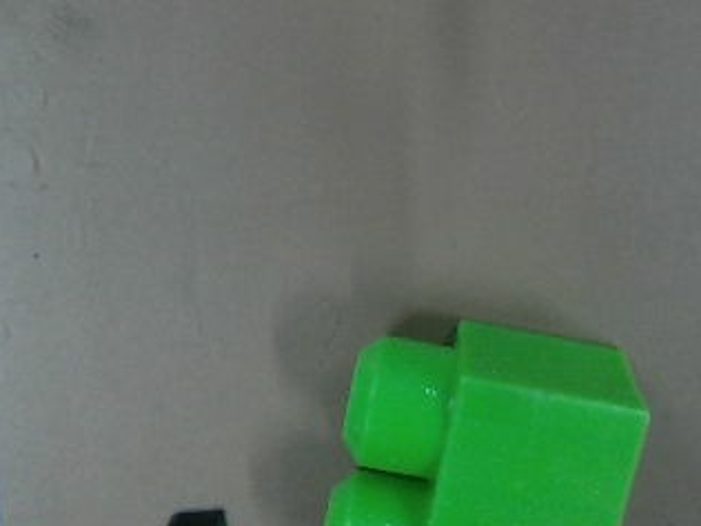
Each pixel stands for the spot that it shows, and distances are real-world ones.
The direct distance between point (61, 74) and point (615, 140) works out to 12 centimeters.
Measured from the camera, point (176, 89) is 22 centimeters away.
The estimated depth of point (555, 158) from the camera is 21 centimeters.
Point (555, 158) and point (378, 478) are 8 centimeters apart.
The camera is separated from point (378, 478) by 22 centimeters.
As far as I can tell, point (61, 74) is 22 centimeters from the camera.
